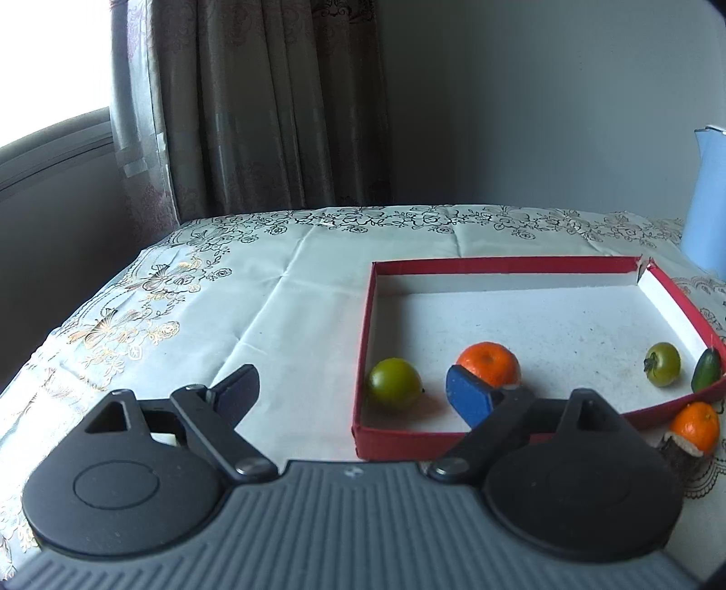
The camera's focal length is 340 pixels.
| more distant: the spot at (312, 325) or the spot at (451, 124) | The spot at (451, 124). |
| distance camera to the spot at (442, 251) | 39.3 cm. |
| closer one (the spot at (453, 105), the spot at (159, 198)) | The spot at (159, 198). |
